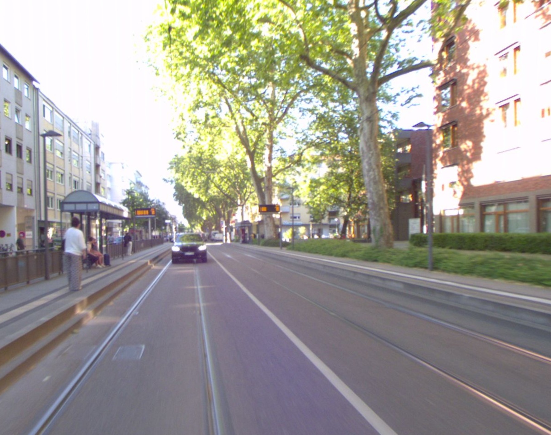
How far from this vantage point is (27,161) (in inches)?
1238

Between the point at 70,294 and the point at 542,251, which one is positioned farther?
the point at 542,251

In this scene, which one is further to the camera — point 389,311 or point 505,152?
point 505,152

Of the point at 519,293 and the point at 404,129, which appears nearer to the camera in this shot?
the point at 519,293

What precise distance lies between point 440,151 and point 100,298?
104 ft

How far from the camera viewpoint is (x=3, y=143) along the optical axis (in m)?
27.3

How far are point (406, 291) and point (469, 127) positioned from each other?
82.3 feet

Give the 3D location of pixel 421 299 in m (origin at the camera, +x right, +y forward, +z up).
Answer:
(2.97, 9.75, -1.78)

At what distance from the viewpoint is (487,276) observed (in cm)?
1186

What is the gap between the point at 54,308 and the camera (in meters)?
7.26

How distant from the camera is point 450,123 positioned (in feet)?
112

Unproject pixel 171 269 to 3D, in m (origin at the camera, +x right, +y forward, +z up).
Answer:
(-5.14, 19.50, -2.50)

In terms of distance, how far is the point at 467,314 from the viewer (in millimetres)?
8354

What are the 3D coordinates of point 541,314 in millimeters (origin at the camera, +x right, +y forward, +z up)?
(4053, 7595, -1566)

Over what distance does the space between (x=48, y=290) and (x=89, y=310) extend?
9.34ft

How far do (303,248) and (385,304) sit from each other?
18.4m

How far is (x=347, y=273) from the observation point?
47.0 feet

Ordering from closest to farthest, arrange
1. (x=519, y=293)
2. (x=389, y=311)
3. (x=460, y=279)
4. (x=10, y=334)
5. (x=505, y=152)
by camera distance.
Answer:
(x=10, y=334), (x=389, y=311), (x=519, y=293), (x=460, y=279), (x=505, y=152)

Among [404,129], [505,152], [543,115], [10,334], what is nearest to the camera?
[10,334]

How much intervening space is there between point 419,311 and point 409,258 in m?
6.77

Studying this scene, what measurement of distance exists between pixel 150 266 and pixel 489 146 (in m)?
23.0

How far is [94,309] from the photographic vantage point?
807 cm

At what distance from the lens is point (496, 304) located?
8.47 m
